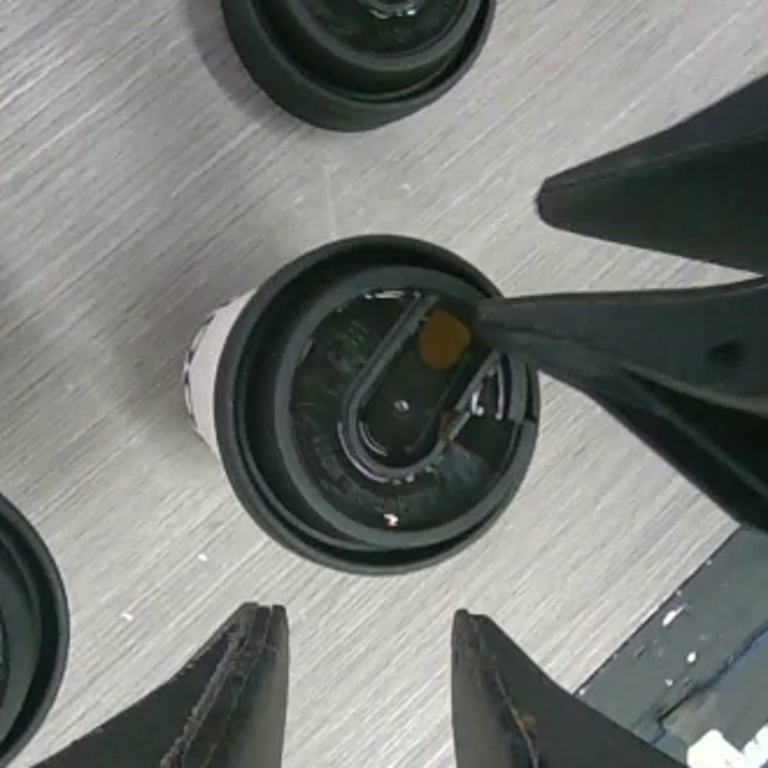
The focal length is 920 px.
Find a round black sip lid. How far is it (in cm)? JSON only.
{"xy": [354, 36], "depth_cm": 28.6}
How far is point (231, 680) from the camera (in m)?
0.105
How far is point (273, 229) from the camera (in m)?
0.331
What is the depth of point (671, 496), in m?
0.434
